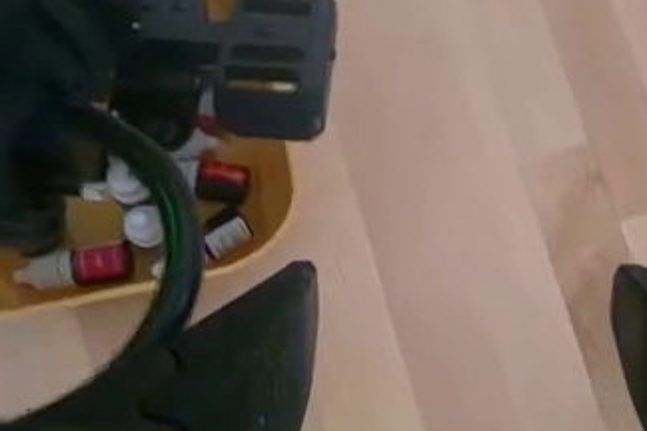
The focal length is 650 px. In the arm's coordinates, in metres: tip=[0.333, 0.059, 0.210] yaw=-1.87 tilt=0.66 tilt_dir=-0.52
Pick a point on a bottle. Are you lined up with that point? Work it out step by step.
Bottle: at (90, 266)
Where the gripper would land if lowered straight down: (358, 356)
Error right in the image ≈ -0.122 m
Error up in the image ≈ 0.036 m
Image right, in the arm's axes = (cos(yaw), sin(yaw)) = (cos(-1.87), sin(-1.87)) = (-0.295, -0.956)
Image up, in the arm's axes = (-sin(yaw), cos(yaw)) = (0.956, -0.295)
Move = error right · image right + error up · image up = -0.122 · (-0.295, -0.956) + 0.036 · (0.956, -0.295) = (0.070, 0.106) m
Goal = tip + move = (0.333, 0.059) + (0.070, 0.106) = (0.403, 0.165) m
Distance to move = √(0.070² + 0.106²) = 0.127 m
Lined up (within 0.02 m)? 0.127 ≥ 0.02, so no
